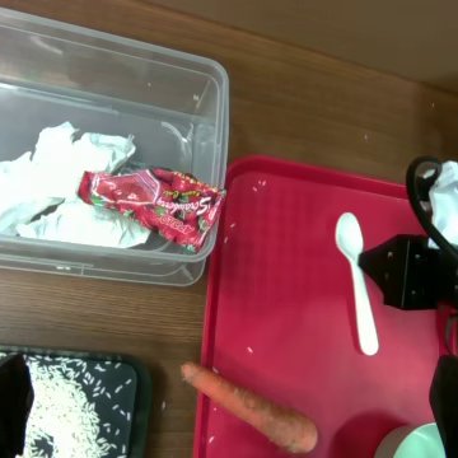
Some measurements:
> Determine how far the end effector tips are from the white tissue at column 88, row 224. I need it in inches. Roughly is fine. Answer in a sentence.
Measured at the fingertips, my distance to the white tissue at column 88, row 224 is 13 inches.
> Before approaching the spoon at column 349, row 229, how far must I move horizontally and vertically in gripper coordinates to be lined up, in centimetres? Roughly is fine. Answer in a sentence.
To center the spoon at column 349, row 229 on the tool axis, the gripper moves 13 centimetres to the right and 14 centimetres down.
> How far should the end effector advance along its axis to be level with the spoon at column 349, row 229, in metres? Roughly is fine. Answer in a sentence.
The axial distance from the jaws to the spoon at column 349, row 229 is 0.36 metres.
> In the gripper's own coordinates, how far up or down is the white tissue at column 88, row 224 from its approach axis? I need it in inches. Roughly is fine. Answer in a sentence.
For the arm to point straight at the white tissue at column 88, row 224, its up/down shift in the tool frame is 4 inches down.
